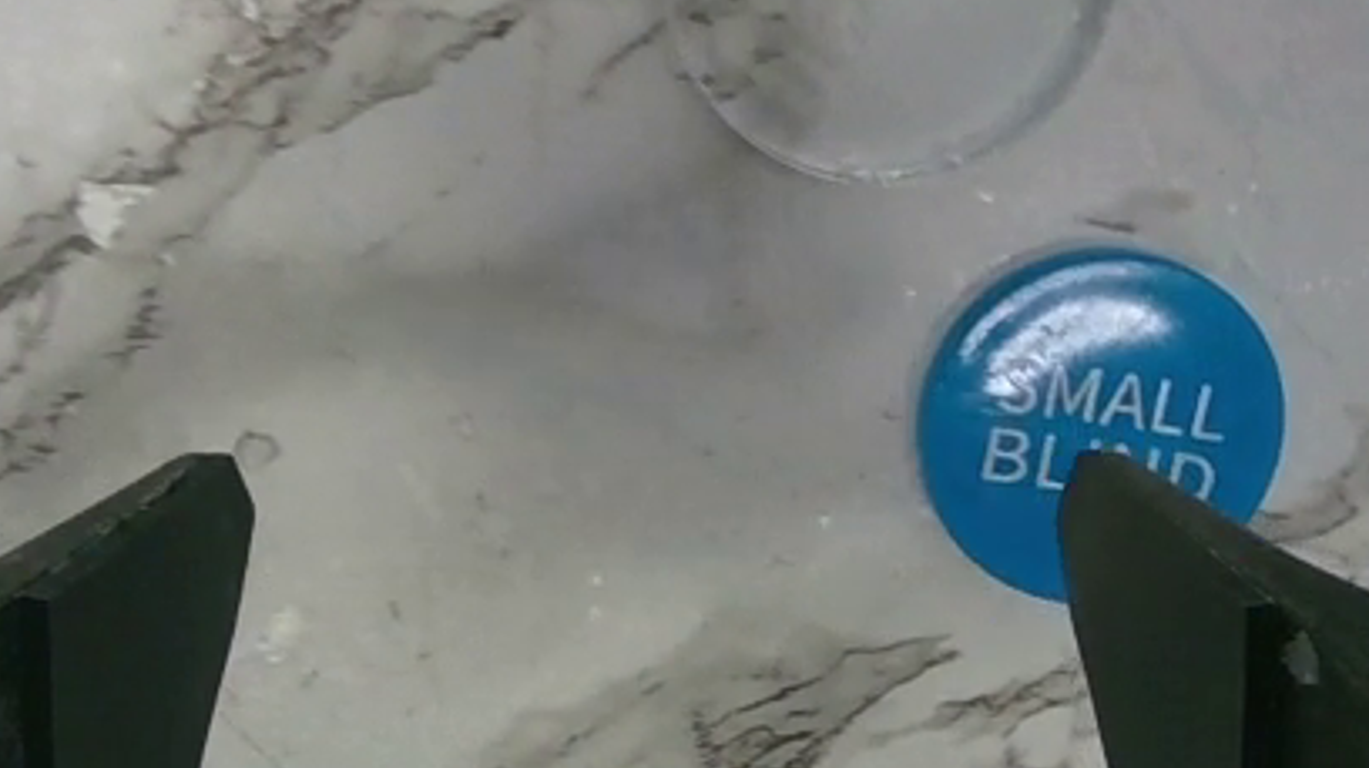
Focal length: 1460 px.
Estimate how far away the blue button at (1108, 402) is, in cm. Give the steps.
Real size ≈ 5.0 cm
Edges: (926, 482), (1264, 335)
Apparent size = √((1264 − 926)² + (482 − 335)²) = 369 px
Distance = focal length × real size / apparent size = 1460 × 5.0 / 369 = 19.8 cm
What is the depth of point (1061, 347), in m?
0.197
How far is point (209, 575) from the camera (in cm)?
13.9
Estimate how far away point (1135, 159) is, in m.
0.194
